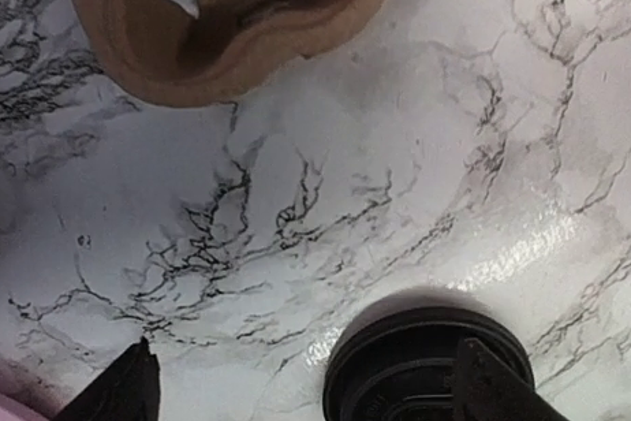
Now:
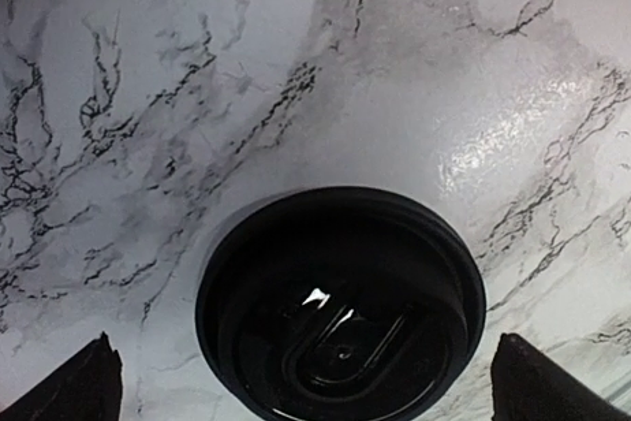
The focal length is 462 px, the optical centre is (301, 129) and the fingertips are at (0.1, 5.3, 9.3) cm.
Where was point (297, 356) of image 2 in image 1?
[393, 414]
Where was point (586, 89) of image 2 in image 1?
[617, 252]
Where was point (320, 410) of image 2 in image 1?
out of view
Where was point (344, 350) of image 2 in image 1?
[429, 419]
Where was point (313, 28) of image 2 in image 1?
[459, 192]
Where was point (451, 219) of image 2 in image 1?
[514, 329]
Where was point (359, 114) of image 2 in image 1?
[474, 252]
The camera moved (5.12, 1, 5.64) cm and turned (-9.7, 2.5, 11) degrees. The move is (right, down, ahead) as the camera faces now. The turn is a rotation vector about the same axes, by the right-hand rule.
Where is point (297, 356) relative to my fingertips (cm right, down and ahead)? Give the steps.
Same point in image 1: (393, 414)
Lens distortion: too large to triangulate
Depth ~ 11.7 cm
Right of the camera ~ -0.1 cm
Down from the camera ~ 6.2 cm
From the fingertips = (right, down, depth) - fingertips = (-0.1, 6.2, 11.7) - (0.1, 5.3, 9.3) = (-0.2, 0.9, 2.4) cm
Is that point where the fingertips would close? no
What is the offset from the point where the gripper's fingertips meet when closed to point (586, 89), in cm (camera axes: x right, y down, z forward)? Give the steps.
Same point in image 1: (617, 252)
Lens distortion: too large to triangulate
Depth ~ 11.8 cm
Right of the camera ~ 8.4 cm
Down from the camera ~ -1.2 cm
From the fingertips = (right, down, depth) - fingertips = (8.4, -1.2, 11.8) - (0.1, 5.3, 9.3) = (8.3, -6.5, 2.5) cm
Is that point where the fingertips would close? no
